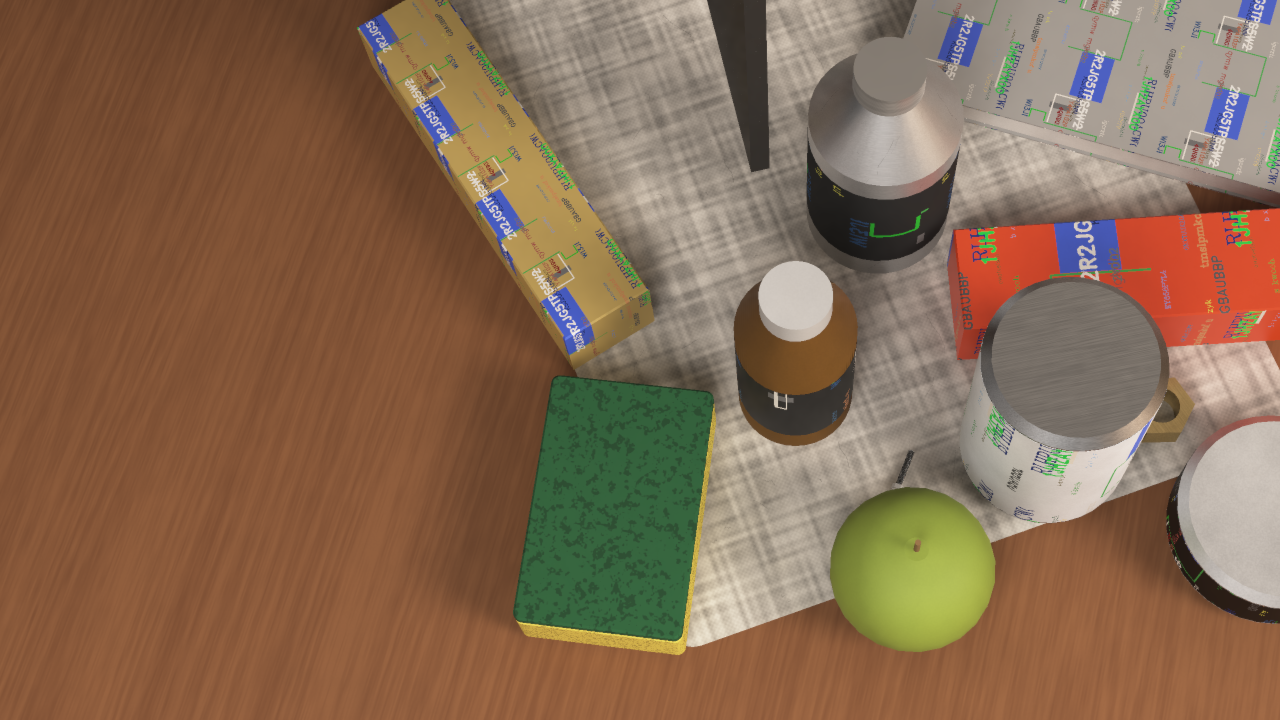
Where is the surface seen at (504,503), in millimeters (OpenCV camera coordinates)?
(-61, 65, 869)

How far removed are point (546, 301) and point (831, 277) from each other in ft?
0.449

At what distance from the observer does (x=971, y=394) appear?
0.801m

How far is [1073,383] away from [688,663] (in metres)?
0.211

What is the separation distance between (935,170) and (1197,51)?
0.598ft

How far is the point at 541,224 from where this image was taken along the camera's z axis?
0.874 metres

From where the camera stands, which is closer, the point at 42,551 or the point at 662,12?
the point at 42,551

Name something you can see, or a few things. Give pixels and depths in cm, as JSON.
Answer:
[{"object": "bottle", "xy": [795, 354], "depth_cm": 78.3}, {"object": "can", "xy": [1061, 398], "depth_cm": 75.1}]

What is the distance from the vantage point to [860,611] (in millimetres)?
792

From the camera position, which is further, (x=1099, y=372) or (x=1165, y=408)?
(x=1165, y=408)

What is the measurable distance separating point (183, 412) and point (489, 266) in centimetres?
15.9

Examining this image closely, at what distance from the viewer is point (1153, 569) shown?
836mm

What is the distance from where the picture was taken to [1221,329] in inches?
33.59

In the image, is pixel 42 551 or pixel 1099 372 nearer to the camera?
pixel 1099 372

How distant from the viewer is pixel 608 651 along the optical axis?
841 millimetres

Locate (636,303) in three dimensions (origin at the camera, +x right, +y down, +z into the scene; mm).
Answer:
(-2, -25, 864)

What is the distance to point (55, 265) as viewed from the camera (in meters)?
0.929

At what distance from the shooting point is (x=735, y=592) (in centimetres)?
84.6
